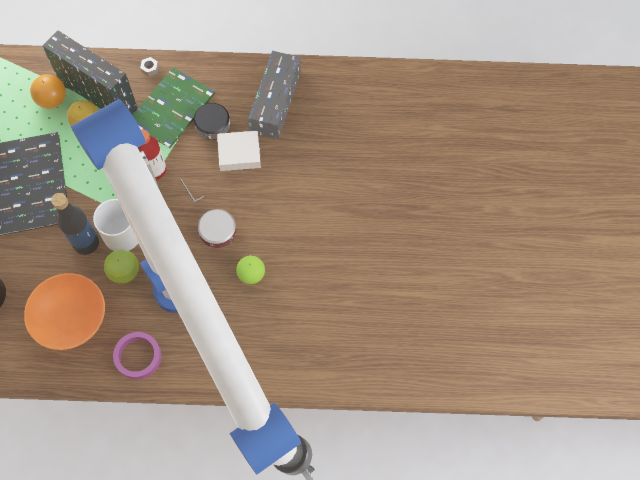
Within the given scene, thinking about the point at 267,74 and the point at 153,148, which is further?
the point at 267,74

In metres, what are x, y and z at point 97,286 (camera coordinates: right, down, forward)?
(-0.482, 0.101, 1.850)

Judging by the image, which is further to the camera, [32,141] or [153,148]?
[32,141]

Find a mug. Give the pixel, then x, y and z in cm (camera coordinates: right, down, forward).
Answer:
(114, 223), at (-47.1, -3.8, 195.8)

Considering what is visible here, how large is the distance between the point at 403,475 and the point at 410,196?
2.739ft

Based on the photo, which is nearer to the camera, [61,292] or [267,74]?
[61,292]

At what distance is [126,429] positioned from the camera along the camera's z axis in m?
2.397

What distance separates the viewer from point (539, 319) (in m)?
1.890

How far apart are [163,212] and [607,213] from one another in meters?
1.174

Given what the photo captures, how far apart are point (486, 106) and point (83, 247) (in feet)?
3.330

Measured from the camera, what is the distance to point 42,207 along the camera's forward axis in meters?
1.964

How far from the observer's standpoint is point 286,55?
2065mm

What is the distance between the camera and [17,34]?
289.6 centimetres

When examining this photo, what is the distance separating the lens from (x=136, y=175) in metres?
1.222

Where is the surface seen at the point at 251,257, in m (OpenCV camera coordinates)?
(-0.151, 0.039, 1.880)

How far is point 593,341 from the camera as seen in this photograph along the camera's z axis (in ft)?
6.145

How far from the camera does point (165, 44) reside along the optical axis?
9.482 feet

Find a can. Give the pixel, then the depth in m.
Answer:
(217,228), 1.924 m

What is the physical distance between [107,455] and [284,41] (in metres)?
1.456
